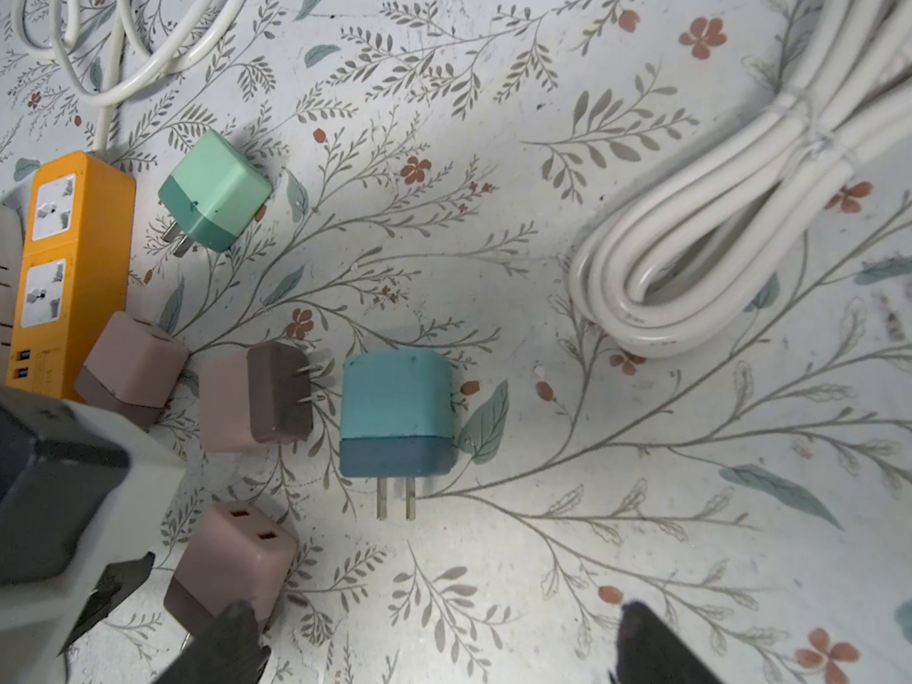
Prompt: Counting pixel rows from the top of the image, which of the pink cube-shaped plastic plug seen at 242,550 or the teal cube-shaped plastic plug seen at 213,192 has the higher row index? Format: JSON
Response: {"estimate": "the pink cube-shaped plastic plug"}

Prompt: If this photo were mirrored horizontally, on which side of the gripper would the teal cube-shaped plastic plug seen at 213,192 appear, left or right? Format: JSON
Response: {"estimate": "right"}

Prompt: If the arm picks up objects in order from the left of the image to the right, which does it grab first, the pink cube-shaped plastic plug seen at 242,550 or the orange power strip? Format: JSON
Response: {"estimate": "the orange power strip"}

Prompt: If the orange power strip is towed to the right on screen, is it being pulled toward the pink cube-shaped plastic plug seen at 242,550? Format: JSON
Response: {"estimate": "yes"}

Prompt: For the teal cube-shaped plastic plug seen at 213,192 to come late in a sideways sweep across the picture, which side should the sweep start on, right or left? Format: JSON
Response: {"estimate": "right"}

